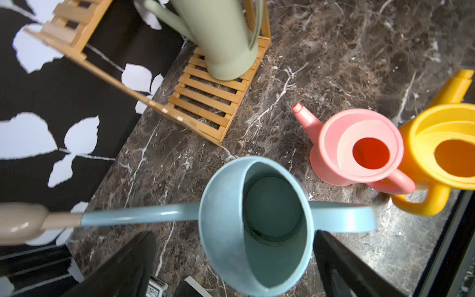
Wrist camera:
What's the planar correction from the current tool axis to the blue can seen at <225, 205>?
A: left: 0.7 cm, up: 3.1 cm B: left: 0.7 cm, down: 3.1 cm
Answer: B
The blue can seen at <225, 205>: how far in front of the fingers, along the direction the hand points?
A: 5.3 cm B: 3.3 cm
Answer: A
